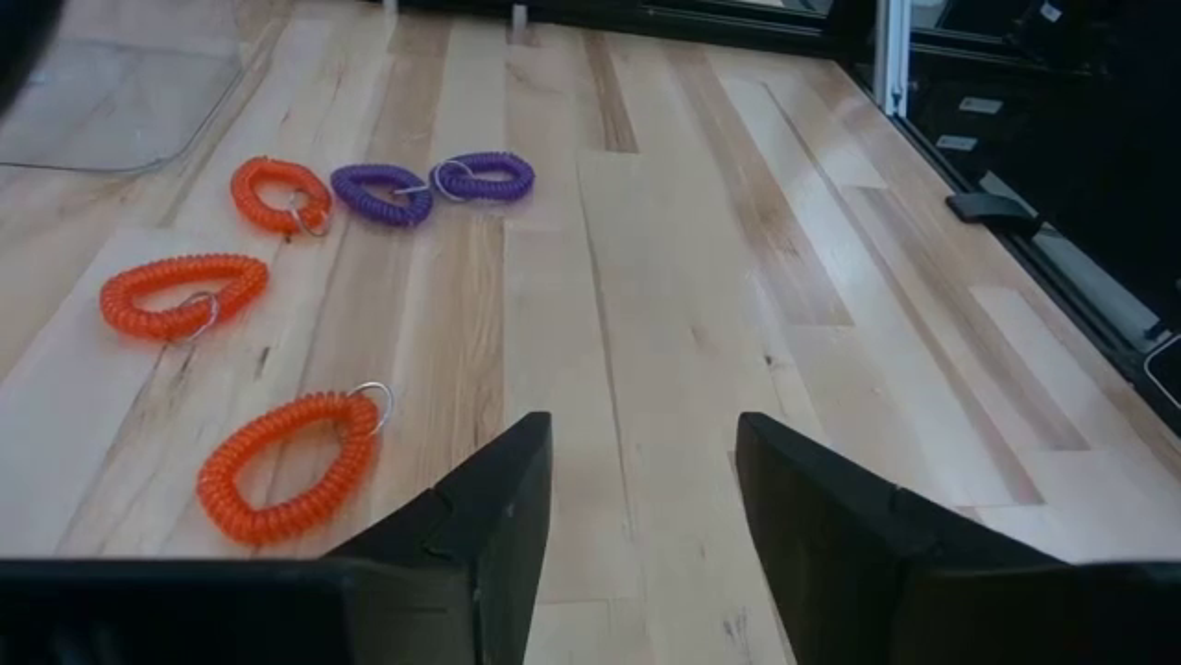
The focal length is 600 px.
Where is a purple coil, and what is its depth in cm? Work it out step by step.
Location: (355, 176)
Endpoints: (333, 176), (430, 208)
Span in pixels = sqrt((430 - 333)^2 + (208 - 176)^2) = 102 px
Actual span: about 5.6 cm
Depth = focal length * actual span / span in pixels = 600 * 5.6 / 102 = 32.9 cm
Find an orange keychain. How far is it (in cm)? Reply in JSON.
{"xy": [255, 527], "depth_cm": 18.8}
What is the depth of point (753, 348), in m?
0.290
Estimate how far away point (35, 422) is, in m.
0.208
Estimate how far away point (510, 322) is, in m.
0.277
